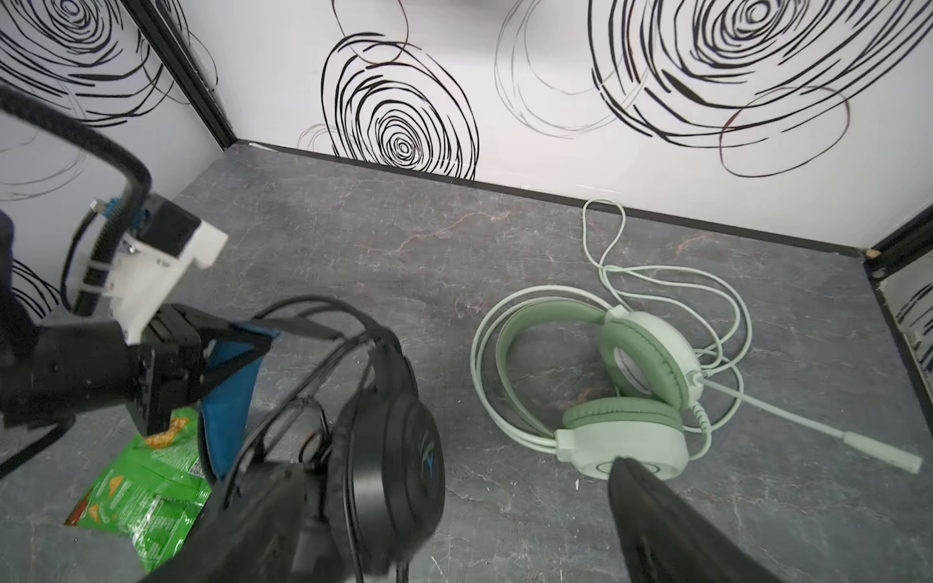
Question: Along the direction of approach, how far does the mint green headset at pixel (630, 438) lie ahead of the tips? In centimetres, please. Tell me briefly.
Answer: 12.0 cm forward.

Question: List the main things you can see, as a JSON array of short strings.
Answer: ["pale green headset with cable", "black headset", "green packet", "black robotic arm with a blue piece", "dark grey marbled surface", "white panels with black swirls"]

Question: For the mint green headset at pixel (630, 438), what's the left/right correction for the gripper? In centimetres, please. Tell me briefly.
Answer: Should be 14.3 cm to the right.

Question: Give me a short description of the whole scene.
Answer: Two headsets, a black one and a pale green one with its cable loosely coiled, lie on a dark grey marbled surface. A shiny green packet is at the lower left, next to a black robotic arm with a blue piece at its end. White panels with black swirling line patterns stand around the back and sides.

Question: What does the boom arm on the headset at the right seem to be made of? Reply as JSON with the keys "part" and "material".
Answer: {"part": "boom arm", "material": "plastic"}

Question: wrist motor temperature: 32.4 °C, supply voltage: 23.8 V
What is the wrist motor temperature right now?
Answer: The wrist motor temperature is 32.4 °C.

